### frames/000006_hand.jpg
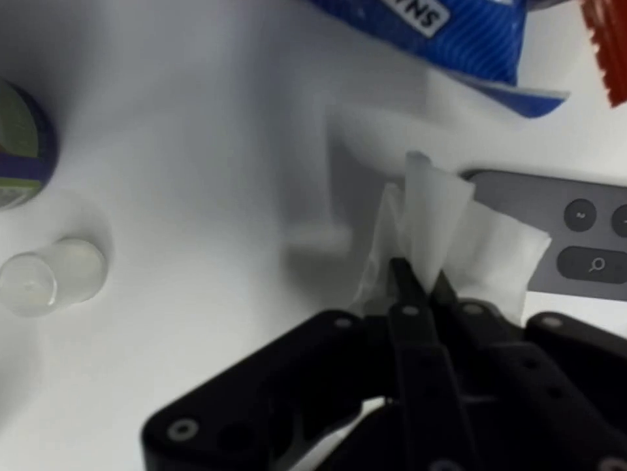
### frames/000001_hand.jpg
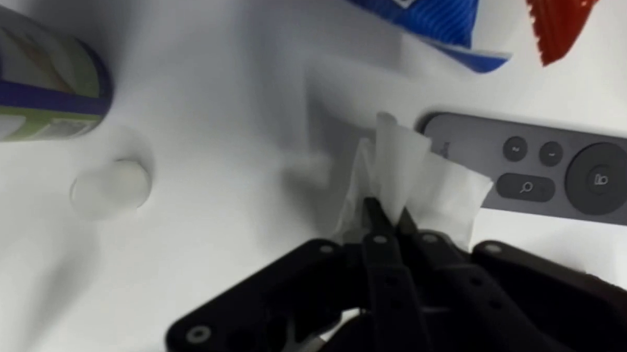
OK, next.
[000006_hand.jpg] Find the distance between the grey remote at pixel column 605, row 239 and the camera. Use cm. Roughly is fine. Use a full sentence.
The camera is separated from the grey remote at pixel column 605, row 239 by 19 cm.
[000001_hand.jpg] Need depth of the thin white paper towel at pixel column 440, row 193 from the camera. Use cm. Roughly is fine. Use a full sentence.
The thin white paper towel at pixel column 440, row 193 lies at roughly 17 cm from the camera.
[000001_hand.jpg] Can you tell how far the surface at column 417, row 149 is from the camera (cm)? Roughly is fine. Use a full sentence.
The surface at column 417, row 149 is at a depth of 16 cm.
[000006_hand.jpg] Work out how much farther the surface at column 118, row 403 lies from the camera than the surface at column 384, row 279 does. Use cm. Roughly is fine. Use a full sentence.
Behind the surface at column 384, row 279, at a greater camera distance, sits the surface at column 118, row 403, by 3 cm.
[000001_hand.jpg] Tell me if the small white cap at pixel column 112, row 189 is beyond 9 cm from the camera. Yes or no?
Yes
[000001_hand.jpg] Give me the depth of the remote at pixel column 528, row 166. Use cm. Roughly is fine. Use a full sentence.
From the lens, the remote at pixel column 528, row 166 is about 20 cm away.
